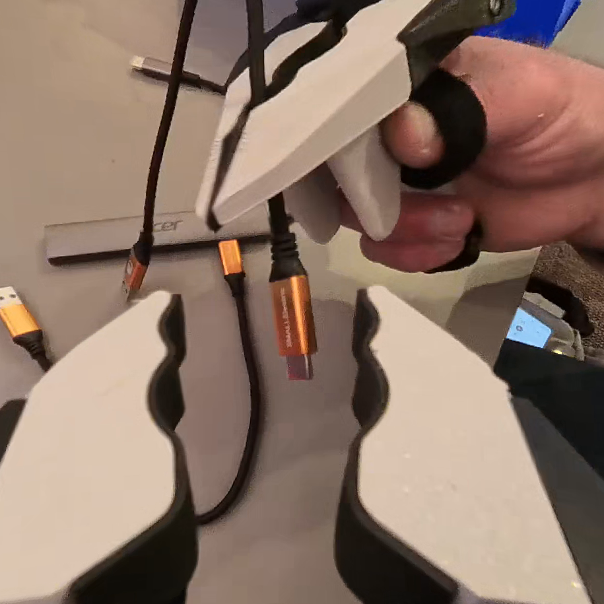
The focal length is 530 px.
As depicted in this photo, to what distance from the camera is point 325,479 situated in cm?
25.4

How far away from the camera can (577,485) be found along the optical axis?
7.6 centimetres

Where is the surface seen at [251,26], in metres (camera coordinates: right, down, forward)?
(-0.016, -0.076, 0.155)

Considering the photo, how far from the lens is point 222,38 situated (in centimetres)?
37.8

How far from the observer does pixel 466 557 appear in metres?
0.065

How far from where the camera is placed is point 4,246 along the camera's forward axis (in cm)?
27.9

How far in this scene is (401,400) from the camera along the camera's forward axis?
9.1cm

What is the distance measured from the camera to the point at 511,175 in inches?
8.62

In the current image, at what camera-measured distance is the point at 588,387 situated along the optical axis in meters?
0.373

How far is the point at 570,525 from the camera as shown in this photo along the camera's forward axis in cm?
7.0
